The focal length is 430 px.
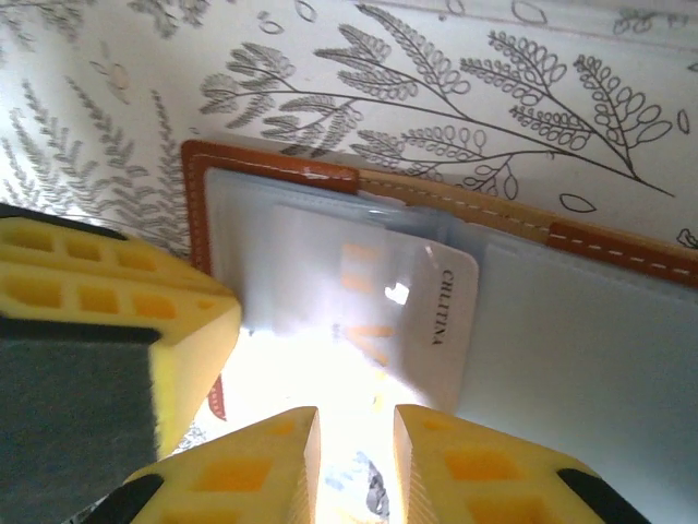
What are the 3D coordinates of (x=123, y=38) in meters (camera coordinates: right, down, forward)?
(-0.067, -0.066, 0.124)

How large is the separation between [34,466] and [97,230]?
0.060 metres

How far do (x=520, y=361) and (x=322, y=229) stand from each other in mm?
52

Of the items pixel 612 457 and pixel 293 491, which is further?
pixel 612 457

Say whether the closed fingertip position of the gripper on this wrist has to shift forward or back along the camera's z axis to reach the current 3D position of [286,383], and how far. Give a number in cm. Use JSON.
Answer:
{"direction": "forward", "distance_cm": 3.2}

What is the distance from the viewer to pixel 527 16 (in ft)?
0.243

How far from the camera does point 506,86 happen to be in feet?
0.262

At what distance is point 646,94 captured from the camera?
70 mm

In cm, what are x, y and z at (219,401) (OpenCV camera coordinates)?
(-5.0, 5.2, 16.0)

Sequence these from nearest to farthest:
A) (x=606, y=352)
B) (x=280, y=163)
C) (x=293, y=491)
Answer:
(x=293, y=491), (x=606, y=352), (x=280, y=163)

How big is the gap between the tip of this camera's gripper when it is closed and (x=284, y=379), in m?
0.039

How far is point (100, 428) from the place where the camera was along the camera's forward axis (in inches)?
3.39

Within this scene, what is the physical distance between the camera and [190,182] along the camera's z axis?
125 mm

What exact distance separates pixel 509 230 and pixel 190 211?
0.093m

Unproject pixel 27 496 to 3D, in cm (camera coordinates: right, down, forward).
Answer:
(-6.4, 4.6, 8.3)

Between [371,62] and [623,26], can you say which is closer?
[623,26]

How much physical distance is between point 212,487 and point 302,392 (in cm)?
5.9

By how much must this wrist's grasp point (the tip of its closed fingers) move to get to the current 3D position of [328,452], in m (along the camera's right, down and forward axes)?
(-0.008, 0.022, 0.034)

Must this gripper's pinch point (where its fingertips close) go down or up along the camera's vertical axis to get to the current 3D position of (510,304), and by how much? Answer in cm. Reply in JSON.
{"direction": "up", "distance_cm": 2.7}

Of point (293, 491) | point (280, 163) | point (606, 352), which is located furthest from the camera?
point (280, 163)

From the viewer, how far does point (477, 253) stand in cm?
8.4

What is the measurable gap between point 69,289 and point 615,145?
10.9 cm

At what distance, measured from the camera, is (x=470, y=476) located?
0.231 feet

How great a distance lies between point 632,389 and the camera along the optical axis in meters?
0.084

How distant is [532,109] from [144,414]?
0.329 feet

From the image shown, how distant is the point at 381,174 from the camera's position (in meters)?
0.098

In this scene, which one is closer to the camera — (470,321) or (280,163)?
(470,321)
